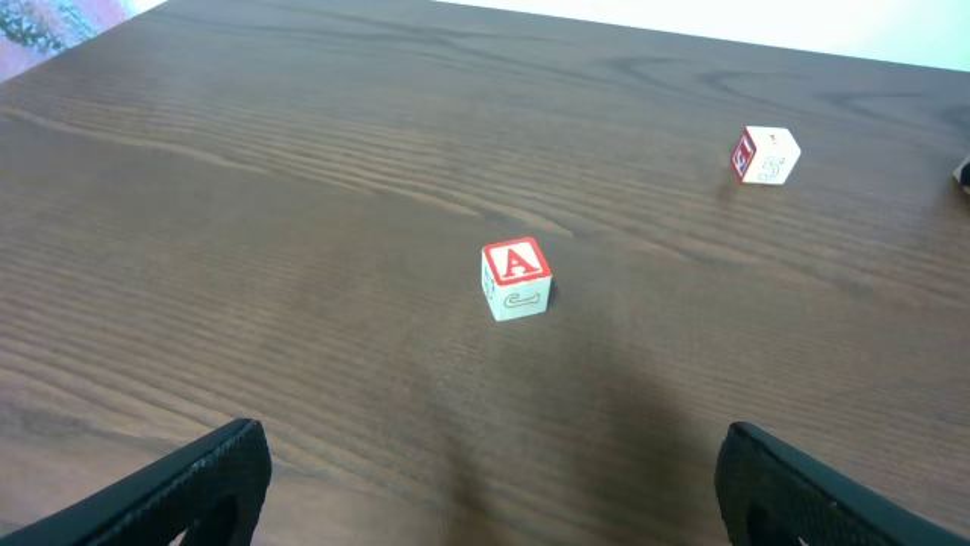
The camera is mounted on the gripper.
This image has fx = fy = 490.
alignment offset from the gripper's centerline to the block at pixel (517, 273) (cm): right by 1, then down by 4
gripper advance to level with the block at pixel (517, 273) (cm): 16
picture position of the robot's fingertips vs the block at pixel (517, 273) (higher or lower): lower
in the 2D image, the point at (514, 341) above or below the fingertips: above
